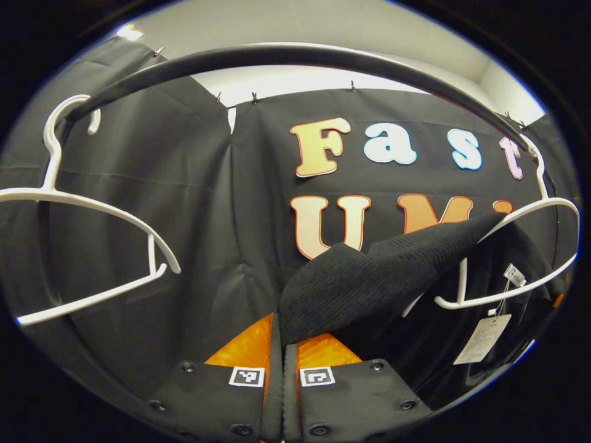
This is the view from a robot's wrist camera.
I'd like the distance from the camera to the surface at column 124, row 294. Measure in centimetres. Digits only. 33.7
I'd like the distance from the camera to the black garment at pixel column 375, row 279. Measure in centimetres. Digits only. 12.0
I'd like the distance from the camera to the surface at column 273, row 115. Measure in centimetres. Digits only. 103.2
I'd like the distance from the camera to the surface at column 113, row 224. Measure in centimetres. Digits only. 35.1
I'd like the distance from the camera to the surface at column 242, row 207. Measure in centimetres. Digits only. 99.1
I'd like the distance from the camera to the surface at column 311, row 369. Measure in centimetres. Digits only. 6.6
